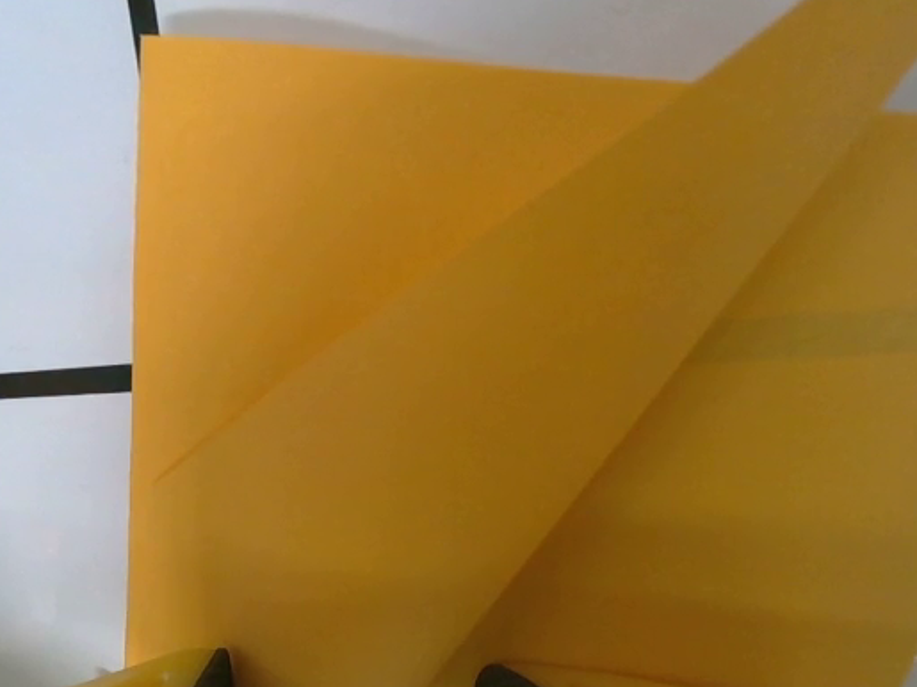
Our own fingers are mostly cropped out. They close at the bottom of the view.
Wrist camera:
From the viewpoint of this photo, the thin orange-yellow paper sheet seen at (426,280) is 0.071 metres away.
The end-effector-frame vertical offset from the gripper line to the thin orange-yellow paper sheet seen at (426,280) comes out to 0.053 metres up.
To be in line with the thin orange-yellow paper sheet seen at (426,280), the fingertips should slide 0.005 metres right.
